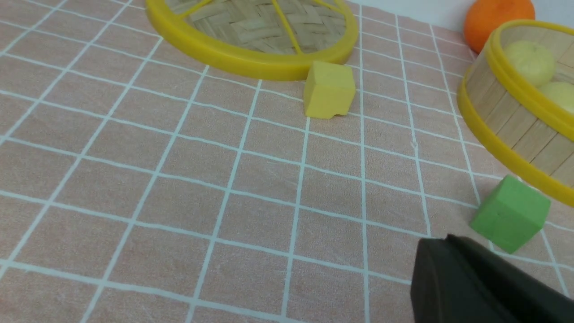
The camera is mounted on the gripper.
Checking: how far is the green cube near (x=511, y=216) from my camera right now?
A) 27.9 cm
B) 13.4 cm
A
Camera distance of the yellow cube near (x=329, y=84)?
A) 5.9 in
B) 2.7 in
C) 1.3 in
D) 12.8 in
D
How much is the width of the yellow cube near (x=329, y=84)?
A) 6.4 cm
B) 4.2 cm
B
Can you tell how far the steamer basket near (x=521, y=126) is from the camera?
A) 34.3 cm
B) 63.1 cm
A
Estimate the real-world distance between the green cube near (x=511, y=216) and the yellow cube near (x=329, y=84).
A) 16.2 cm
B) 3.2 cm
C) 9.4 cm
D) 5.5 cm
A
